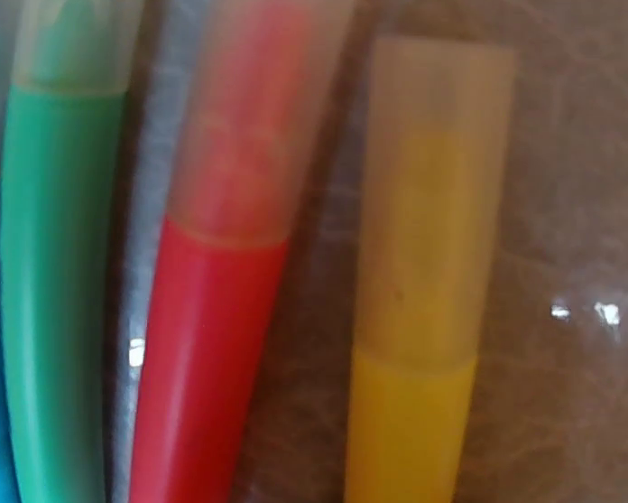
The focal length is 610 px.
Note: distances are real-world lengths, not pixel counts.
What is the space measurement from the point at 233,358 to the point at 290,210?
0.062 feet

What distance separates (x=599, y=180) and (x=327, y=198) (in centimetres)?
3.4

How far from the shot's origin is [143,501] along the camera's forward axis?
0.268 feet

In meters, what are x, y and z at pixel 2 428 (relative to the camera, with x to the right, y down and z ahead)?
(-0.049, 0.028, 0.081)

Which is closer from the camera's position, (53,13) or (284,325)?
(53,13)

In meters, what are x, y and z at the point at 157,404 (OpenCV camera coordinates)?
(-0.020, 0.020, 0.074)

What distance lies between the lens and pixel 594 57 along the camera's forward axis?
0.063m

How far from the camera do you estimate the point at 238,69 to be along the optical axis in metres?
0.064

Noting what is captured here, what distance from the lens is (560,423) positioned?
81mm

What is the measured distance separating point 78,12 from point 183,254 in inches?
1.18

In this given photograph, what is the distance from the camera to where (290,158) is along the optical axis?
67 millimetres

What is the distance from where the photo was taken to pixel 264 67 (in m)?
0.063

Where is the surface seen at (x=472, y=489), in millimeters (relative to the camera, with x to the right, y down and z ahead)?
(24, 37, 86)

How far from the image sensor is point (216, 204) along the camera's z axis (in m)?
0.065

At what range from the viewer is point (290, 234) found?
7.2 centimetres

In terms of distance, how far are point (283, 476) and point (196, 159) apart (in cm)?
5.1

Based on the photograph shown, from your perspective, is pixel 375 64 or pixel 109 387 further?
pixel 109 387

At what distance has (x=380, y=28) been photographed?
6.6 cm

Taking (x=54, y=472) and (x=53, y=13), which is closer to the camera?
(x=53, y=13)
